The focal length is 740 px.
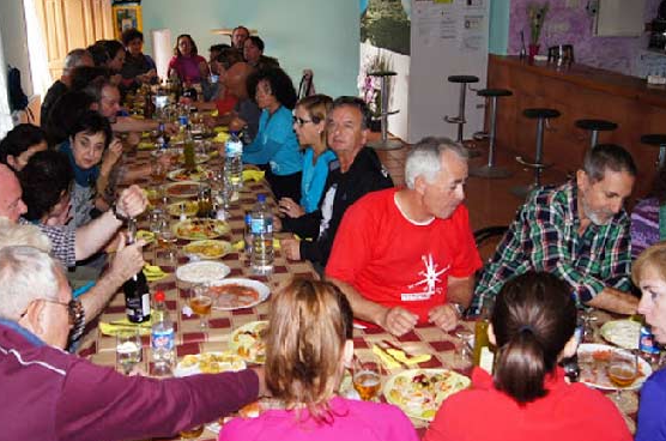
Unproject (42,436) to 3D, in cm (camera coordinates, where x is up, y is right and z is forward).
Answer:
(-46, -62, 156)

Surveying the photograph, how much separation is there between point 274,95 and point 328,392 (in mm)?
4122

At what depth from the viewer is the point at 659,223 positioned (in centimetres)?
336

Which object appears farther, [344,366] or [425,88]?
[425,88]

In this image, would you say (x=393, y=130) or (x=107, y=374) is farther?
(x=393, y=130)

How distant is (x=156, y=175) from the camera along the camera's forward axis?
4.72 m

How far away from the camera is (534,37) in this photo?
883 cm

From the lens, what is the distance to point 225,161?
4792 mm

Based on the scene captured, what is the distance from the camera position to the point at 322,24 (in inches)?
451

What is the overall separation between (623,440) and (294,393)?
76 centimetres

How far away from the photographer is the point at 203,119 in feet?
22.1

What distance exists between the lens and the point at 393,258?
2975 mm

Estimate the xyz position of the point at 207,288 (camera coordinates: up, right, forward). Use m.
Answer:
(-0.27, -0.50, 2.94)

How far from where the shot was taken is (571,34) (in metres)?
9.05

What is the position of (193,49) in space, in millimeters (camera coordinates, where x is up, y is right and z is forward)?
(2100, -1717, 9009)

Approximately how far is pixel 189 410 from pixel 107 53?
657cm

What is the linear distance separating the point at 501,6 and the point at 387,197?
680 cm

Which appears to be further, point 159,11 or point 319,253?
point 159,11

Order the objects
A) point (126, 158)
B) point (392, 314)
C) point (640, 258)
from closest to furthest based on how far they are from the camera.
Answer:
point (640, 258) < point (392, 314) < point (126, 158)

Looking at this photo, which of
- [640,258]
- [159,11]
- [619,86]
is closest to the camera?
[640,258]

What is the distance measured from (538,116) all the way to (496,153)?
186cm

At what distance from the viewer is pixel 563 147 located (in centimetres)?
806

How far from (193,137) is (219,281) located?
299cm
